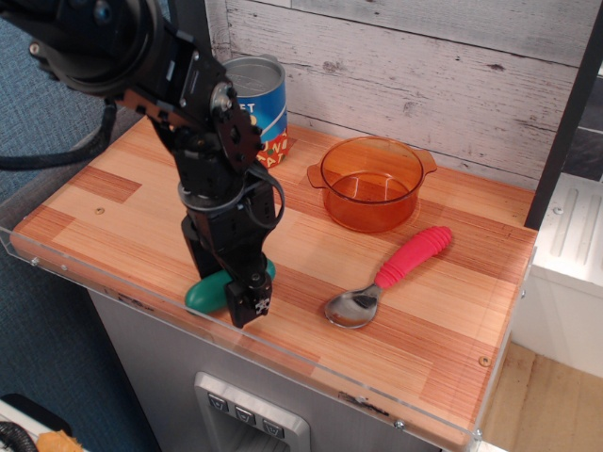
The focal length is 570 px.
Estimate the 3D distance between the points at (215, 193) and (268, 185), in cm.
3.7
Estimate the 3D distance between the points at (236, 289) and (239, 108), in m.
0.119
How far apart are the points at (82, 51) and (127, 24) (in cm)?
2.0
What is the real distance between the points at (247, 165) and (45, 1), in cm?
16.4
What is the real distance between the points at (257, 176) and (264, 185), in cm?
0.7
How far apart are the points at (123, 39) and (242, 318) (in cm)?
21.8
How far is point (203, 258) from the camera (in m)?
0.425
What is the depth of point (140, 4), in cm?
21.2
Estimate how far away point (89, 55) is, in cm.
21.3
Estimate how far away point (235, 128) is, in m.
0.312
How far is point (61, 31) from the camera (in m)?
0.194
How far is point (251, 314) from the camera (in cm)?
40.0
